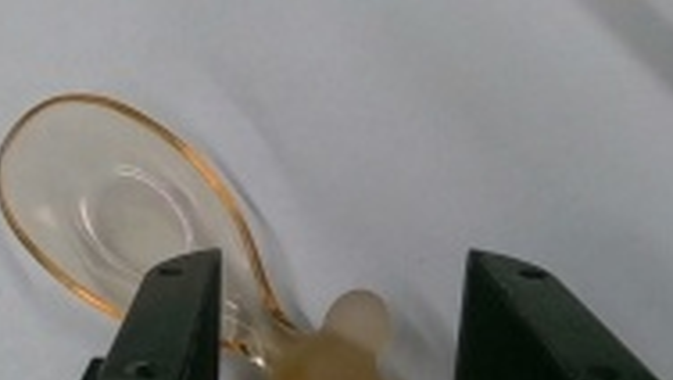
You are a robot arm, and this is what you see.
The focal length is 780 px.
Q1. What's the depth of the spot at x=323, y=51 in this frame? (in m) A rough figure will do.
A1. 0.13 metres

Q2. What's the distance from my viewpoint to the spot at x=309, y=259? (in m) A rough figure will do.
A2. 0.12 metres

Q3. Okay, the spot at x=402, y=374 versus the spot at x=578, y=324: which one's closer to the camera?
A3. the spot at x=578, y=324

